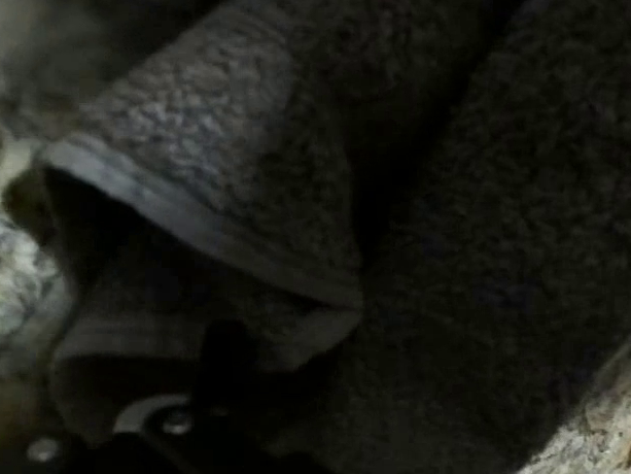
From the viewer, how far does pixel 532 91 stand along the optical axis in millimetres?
151

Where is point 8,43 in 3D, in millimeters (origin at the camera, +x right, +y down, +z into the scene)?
(-62, -39, 154)

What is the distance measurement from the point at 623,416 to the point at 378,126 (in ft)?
0.73

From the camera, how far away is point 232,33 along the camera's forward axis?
138mm

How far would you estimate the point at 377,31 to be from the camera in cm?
14.4

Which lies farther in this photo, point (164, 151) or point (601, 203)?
point (601, 203)

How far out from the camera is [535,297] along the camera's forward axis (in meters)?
0.16

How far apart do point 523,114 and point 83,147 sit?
0.278ft

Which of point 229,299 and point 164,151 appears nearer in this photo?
point 164,151

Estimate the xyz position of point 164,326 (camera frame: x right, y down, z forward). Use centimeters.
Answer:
(-3.0, 1.8, 15.1)

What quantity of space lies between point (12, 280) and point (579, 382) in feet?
0.43

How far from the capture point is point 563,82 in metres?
0.15

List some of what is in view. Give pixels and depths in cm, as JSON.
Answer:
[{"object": "towel", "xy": [557, 163], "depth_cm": 15.3}]

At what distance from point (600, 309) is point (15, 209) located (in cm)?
12.8

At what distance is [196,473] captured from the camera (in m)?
0.10

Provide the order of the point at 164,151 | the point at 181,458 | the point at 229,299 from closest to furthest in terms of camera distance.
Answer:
the point at 181,458
the point at 164,151
the point at 229,299

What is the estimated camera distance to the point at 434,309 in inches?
6.59

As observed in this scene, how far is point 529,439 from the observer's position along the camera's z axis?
0.17 m
